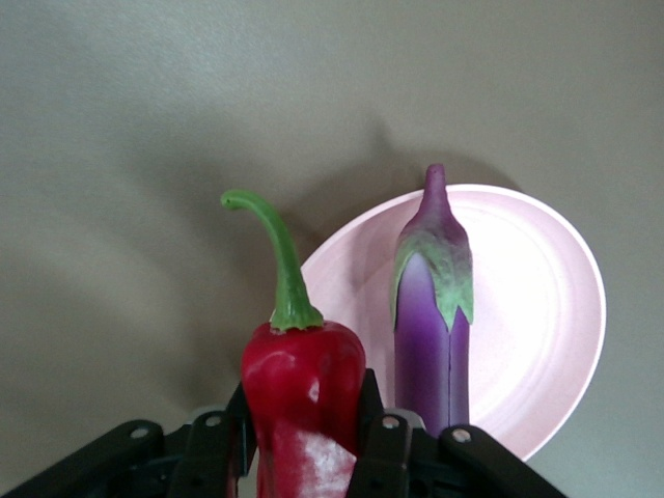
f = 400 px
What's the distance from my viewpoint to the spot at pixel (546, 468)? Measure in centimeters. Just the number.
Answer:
30.3
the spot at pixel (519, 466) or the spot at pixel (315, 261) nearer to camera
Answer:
spot at pixel (519, 466)
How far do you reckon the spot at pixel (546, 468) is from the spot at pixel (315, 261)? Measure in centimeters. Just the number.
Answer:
26.2
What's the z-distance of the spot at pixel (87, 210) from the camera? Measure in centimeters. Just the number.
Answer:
18.5
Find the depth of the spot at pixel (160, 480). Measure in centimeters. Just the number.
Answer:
10.5
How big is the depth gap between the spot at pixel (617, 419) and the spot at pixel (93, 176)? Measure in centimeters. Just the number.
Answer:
12.1
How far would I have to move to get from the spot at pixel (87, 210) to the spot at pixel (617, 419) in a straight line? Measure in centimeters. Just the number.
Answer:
37.8
